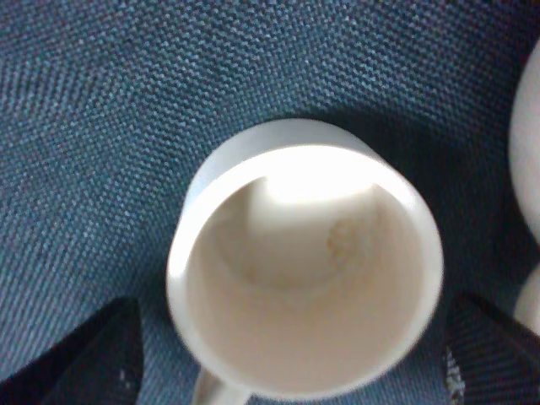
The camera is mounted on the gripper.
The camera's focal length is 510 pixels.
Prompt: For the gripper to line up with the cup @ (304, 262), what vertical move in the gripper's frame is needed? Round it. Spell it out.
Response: one centimetre up

